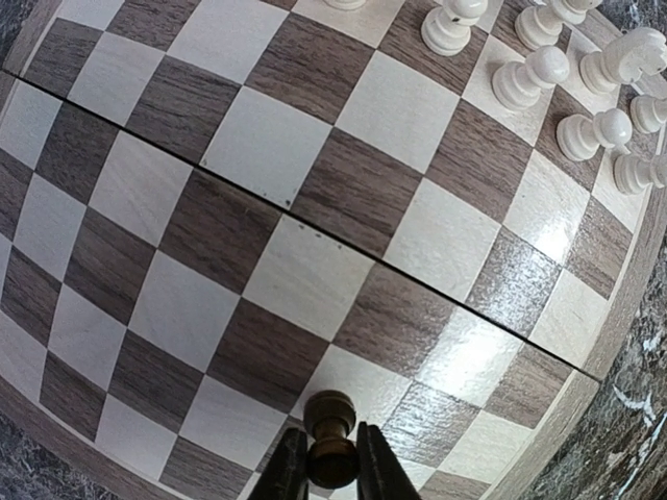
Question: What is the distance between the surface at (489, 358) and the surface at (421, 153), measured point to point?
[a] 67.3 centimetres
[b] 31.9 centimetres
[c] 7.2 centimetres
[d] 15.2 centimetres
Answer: [c] 7.2 centimetres

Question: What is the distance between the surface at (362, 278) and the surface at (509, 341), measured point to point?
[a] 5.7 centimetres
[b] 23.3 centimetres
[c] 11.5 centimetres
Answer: [a] 5.7 centimetres

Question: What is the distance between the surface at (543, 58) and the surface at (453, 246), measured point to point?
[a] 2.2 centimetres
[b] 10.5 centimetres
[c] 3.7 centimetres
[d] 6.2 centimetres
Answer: [d] 6.2 centimetres

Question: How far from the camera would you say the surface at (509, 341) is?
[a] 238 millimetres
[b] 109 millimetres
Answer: [b] 109 millimetres

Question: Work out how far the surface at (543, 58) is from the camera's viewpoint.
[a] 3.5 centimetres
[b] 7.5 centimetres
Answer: [b] 7.5 centimetres

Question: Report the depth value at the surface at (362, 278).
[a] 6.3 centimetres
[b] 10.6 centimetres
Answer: [b] 10.6 centimetres

